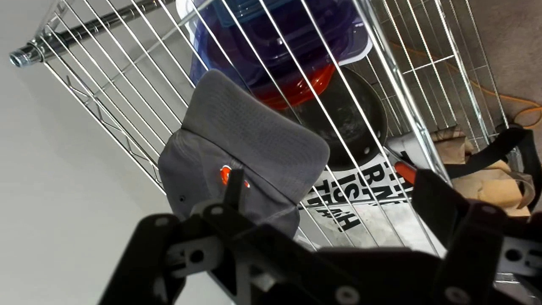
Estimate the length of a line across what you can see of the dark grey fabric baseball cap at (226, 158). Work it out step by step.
True size: about 15.7 cm
Edges: (175, 132), (301, 198)
Size in the image = sqrt((301 - 175)^2 + (198 - 132)^2) = 142 px
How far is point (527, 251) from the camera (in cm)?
11.2
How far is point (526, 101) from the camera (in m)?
1.115
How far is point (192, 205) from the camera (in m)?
0.374
